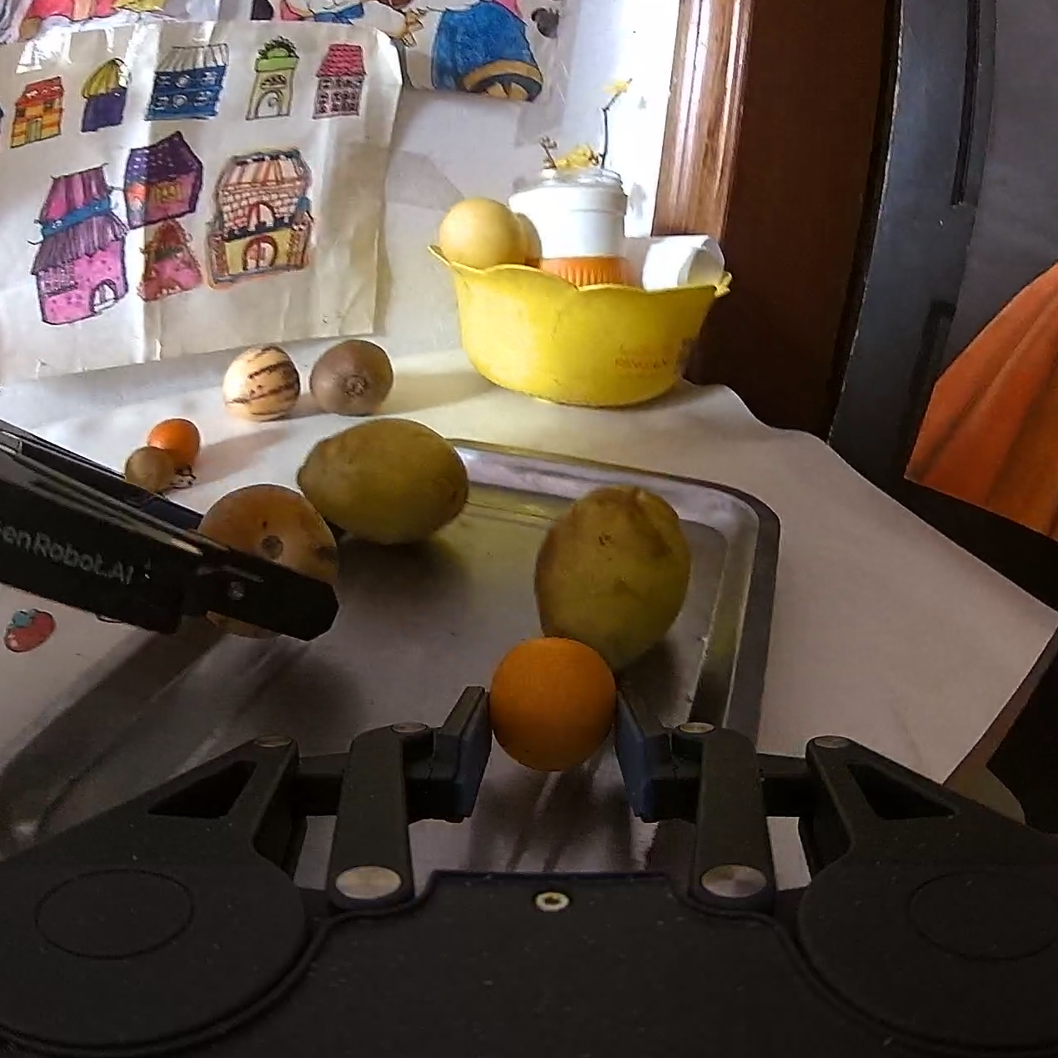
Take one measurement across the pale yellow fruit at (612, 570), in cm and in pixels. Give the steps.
True size: about 4.8 cm
Opposite edges: (546, 537), (682, 605)
Size in pixels = sqrt((682 - 546)^2 + (605 - 537)^2) = 152 px
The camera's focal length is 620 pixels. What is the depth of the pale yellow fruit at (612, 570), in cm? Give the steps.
Depth = focal length * true size / size in pixels = 620 * 4.8 / 152 = 19.6 cm
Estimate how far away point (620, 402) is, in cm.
41.8
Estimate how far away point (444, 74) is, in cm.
38.0
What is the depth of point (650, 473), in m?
0.306
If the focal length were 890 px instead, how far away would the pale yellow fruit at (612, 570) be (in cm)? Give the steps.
Depth = focal length * true size / size in pixels = 890 * 4.8 / 152 = 28.1 cm
